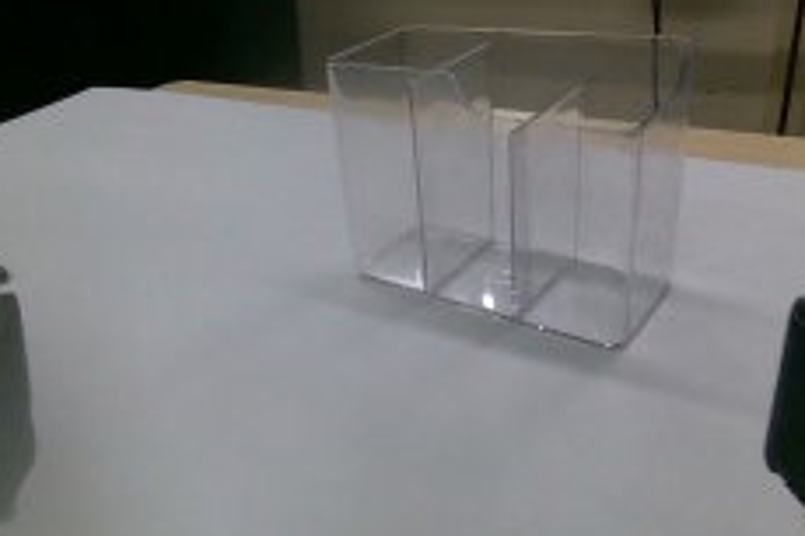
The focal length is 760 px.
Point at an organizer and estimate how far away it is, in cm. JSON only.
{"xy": [505, 127], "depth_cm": 26.6}
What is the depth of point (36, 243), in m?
0.434
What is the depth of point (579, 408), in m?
0.256
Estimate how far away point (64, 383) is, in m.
0.308
